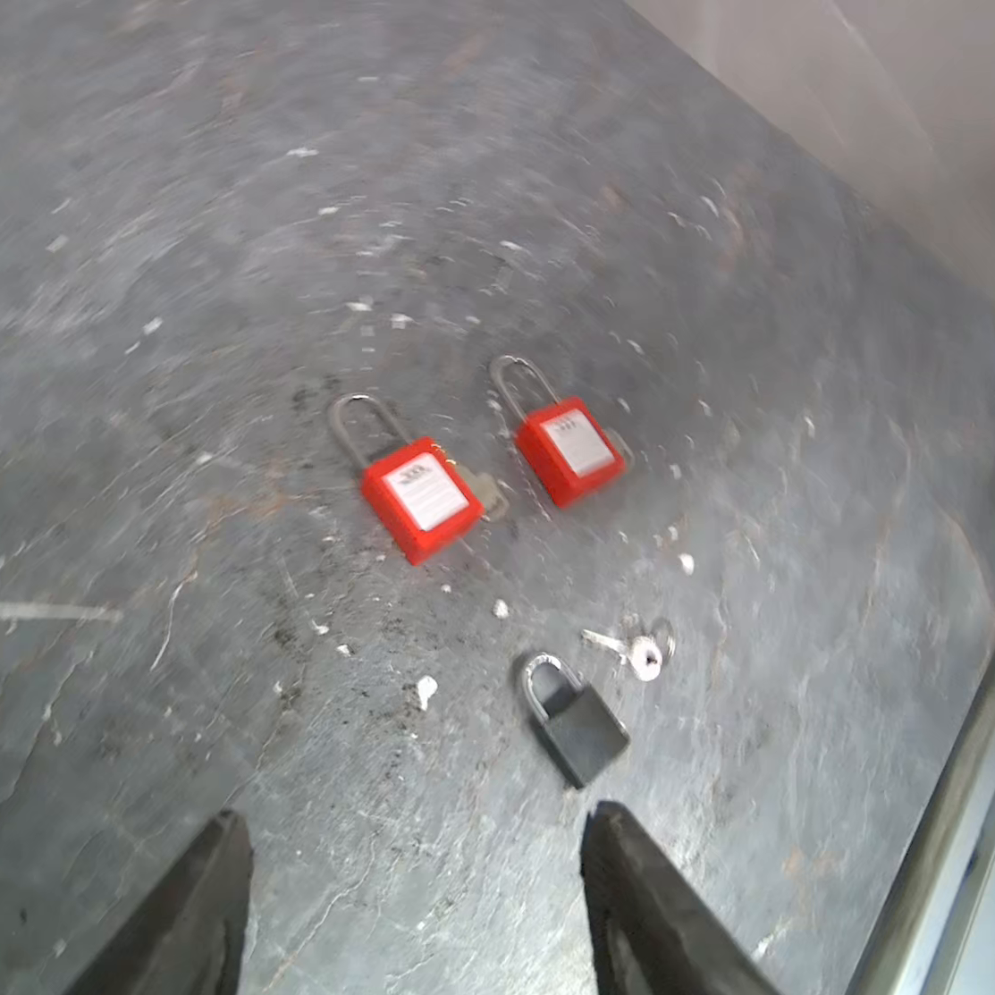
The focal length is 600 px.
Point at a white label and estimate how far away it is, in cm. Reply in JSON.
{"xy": [422, 485], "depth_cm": 27.8}
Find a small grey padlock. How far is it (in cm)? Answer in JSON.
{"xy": [583, 731], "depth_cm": 25.2}
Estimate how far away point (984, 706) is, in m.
0.327
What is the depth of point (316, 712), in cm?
24.1
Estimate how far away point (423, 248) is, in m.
0.384
